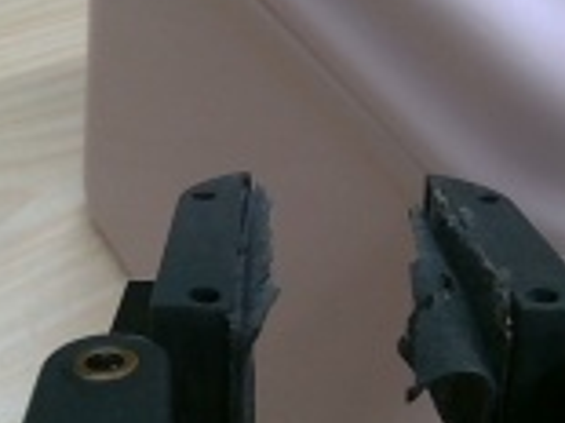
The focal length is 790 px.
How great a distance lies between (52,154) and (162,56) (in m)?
0.110

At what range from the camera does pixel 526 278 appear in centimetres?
8.0

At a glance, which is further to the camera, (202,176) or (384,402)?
(202,176)

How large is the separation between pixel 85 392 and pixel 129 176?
0.532 feet

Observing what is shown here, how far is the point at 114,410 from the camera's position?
64 mm

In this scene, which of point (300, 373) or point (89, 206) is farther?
point (89, 206)

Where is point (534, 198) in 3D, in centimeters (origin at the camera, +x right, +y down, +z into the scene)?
(3.3, -0.2, 10.3)

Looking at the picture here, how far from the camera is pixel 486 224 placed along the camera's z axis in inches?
3.58

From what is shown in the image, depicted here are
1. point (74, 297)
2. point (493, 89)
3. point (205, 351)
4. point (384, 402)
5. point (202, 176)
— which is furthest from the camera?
point (74, 297)

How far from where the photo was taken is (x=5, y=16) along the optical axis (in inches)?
12.91

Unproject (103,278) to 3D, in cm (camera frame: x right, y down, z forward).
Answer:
(-5.7, 2.1, 25.0)

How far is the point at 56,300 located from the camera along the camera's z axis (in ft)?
0.790

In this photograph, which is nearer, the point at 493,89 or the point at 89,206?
the point at 493,89

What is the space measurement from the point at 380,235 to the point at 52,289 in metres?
0.138

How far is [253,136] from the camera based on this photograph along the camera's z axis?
6.60 inches

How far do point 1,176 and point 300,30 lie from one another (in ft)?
0.535

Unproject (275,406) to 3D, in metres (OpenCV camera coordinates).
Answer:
(-0.002, 0.049, 0.198)

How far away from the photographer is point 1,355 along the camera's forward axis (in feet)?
0.736

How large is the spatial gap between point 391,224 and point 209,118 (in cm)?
6.2

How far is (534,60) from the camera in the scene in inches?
4.54

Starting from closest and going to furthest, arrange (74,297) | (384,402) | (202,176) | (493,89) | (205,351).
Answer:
(205,351), (493,89), (384,402), (202,176), (74,297)

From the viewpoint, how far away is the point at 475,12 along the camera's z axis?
0.119 m
